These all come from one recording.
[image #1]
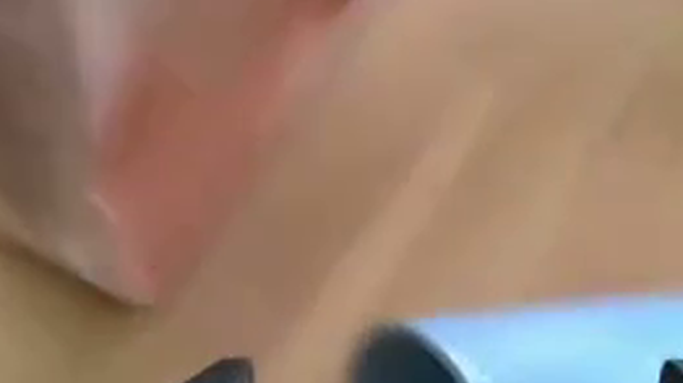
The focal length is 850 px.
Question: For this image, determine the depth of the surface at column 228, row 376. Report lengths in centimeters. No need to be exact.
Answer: 10 centimetres

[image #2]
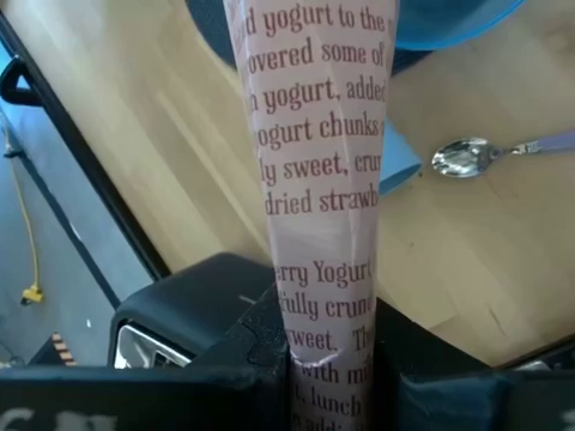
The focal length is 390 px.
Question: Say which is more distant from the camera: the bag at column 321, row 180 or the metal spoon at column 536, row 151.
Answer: The metal spoon

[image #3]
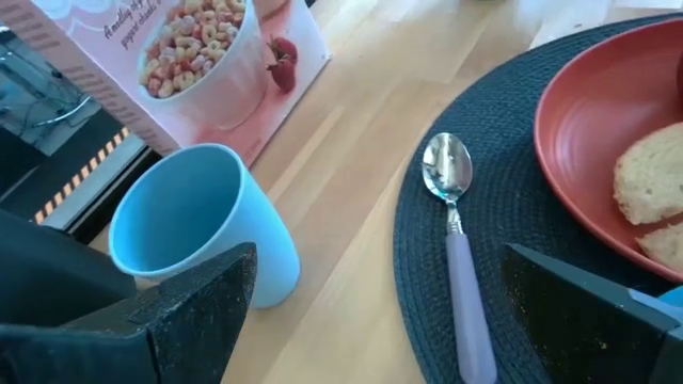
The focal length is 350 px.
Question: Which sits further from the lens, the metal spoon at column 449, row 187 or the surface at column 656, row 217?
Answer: The metal spoon at column 449, row 187

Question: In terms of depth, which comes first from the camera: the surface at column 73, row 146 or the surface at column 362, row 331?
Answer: The surface at column 362, row 331

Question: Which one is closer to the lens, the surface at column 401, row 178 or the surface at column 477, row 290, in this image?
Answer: The surface at column 477, row 290

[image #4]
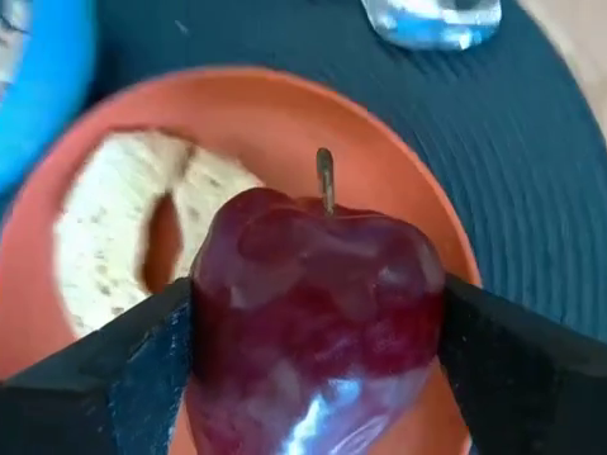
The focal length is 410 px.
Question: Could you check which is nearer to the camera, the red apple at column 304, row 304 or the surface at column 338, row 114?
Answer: The red apple at column 304, row 304

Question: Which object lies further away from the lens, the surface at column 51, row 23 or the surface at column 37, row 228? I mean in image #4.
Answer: The surface at column 37, row 228

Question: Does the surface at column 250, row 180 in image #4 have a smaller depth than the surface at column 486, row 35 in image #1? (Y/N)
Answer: Y

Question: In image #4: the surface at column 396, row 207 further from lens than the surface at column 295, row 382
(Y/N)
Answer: Y

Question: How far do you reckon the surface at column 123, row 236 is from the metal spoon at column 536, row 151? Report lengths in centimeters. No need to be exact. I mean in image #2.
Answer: 50 centimetres

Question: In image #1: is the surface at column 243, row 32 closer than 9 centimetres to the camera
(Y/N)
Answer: N

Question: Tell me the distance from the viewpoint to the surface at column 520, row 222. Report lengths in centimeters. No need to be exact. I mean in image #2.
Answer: 34 centimetres

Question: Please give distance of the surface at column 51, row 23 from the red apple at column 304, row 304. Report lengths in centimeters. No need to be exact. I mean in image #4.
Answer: 15 centimetres

